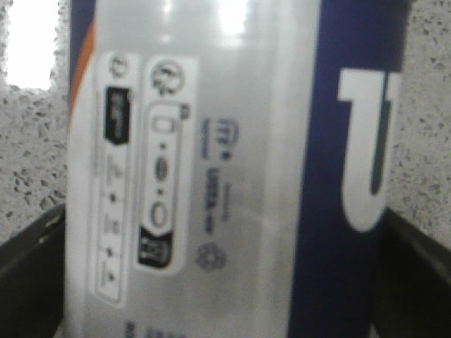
<question>What's the offset between my fingertips and the can located at x=236, y=44, per axis of my own frame?
Options: 0.0 cm right, 5.8 cm up, 3.3 cm back | 0.0 cm right, 5.8 cm down, 3.3 cm back</question>
<answer>0.0 cm right, 5.8 cm up, 3.3 cm back</answer>
